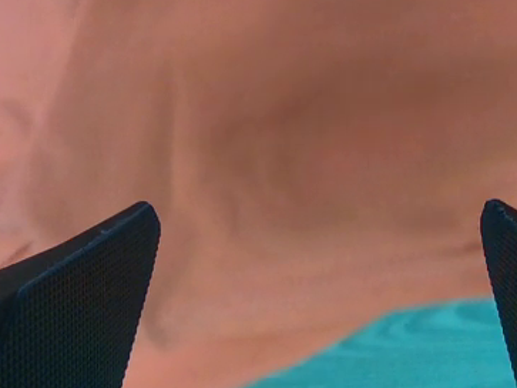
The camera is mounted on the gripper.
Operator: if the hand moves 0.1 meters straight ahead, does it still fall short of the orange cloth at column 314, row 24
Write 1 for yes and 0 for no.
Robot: 0
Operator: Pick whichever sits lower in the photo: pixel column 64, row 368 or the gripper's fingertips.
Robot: pixel column 64, row 368
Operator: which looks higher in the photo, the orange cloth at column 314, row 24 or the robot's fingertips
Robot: the orange cloth at column 314, row 24
